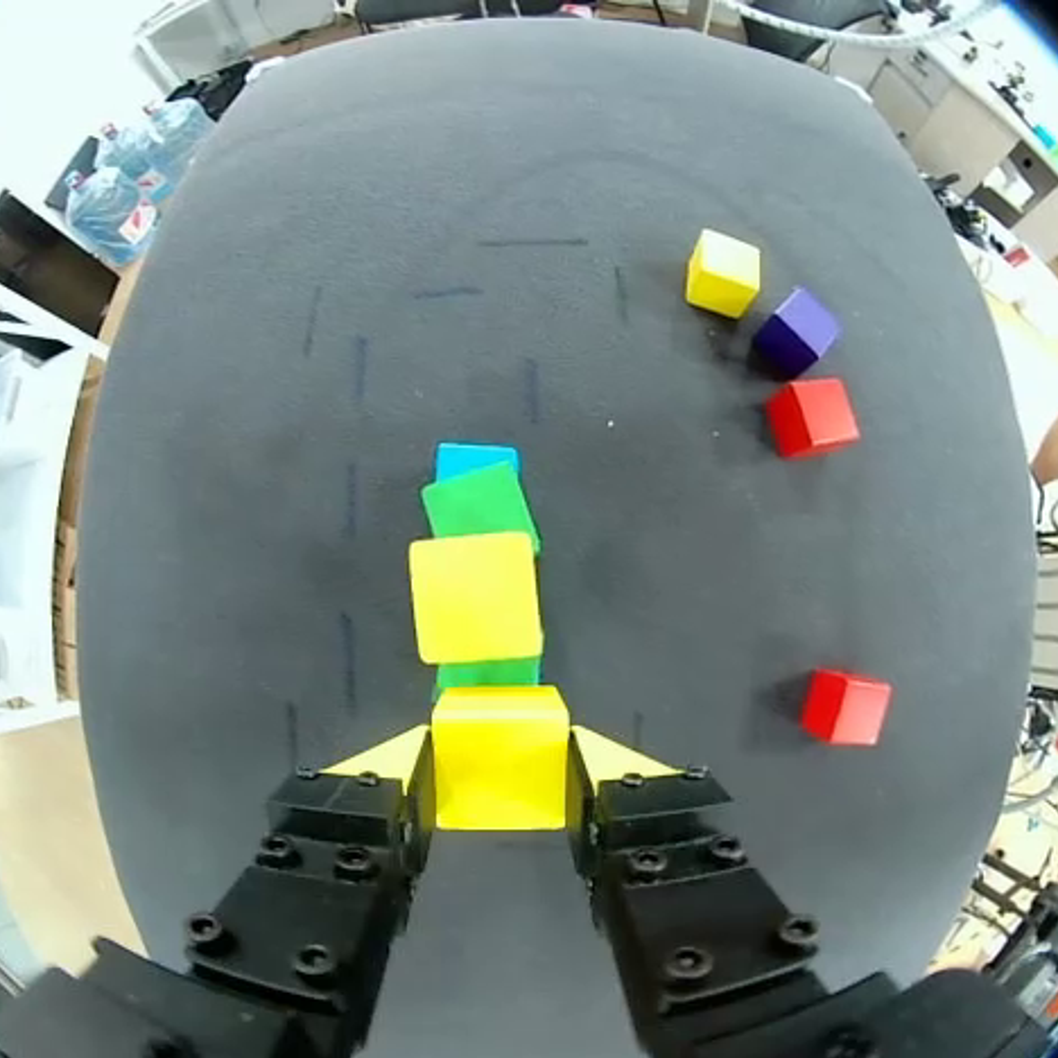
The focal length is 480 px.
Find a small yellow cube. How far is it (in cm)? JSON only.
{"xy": [473, 582], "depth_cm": 11.7}
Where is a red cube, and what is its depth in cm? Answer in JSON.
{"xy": [846, 706], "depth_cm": 15.8}
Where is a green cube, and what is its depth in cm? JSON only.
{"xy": [480, 503], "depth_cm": 14.7}
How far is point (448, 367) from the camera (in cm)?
21.3
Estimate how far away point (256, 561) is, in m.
0.21
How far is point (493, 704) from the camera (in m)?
0.11
